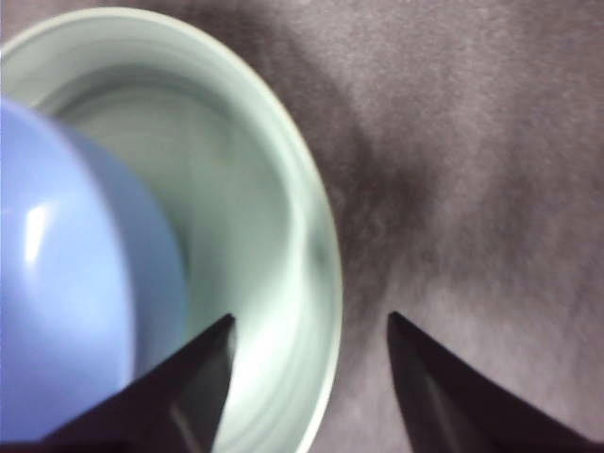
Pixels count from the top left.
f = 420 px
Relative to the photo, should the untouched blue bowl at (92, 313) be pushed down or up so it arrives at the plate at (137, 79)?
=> Up
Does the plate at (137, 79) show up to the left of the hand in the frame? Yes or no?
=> Yes
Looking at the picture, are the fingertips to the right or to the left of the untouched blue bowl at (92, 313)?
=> Right
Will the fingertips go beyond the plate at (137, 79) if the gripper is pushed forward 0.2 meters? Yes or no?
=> Yes
